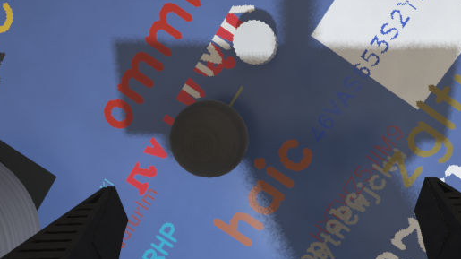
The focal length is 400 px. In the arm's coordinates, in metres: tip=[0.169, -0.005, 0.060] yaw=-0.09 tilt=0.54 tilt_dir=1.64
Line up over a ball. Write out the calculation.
Ball: pixel (209, 138)
Where the gripper would land: (286, 147)
Offset right in the picture ≈ -0.035 m
Offset up in the picture ≈ 0.013 m
Picture right, in the arm's axes = (cos(yaw), sin(yaw)) = (cos(-0.09), sin(-0.09)) = (0.996, -0.090)
Picture up, in the arm's axes = (-sin(yaw), cos(yaw)) = (0.090, 0.996)
Move = offset right × picture right + offset up × picture up = -0.035 × (0.996, -0.090) + 0.013 × (0.090, 0.996) = (-0.034, 0.016) m
Goal = tip + move = (0.169, -0.005) + (-0.034, 0.016) = (0.135, 0.011) m
Distance to move = √((-0.034)² + 0.016²) = 0.038 m
Lined up already (within 0.02 m)? 0.038 ≥ 0.02, so no
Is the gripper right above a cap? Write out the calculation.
Cap: pixel (255, 42)
Where the gripper would land: (286, 147)
Offset right in the picture ≈ -0.014 m
Offset up in the picture ≈ 0.061 m
Picture right, in the arm's axes = (cos(yaw), sin(yaw)) = (cos(-0.09), sin(-0.09)) = (0.996, -0.090)
Picture up, in the arm's axes = (-sin(yaw), cos(yaw)) = (0.090, 0.996)
Move = offset right × picture right + offset up × picture up = -0.014 × (0.996, -0.090) + 0.061 × (0.090, 0.996) = (-0.008, 0.062) m
Goal = tip + move = (0.169, -0.005) + (-0.008, 0.062) = (0.161, 0.057) m
Distance to move = √((-0.008)² + 0.062²) = 0.063 m
Lined up (within 0.02 m)? 0.063 ≥ 0.02, so no
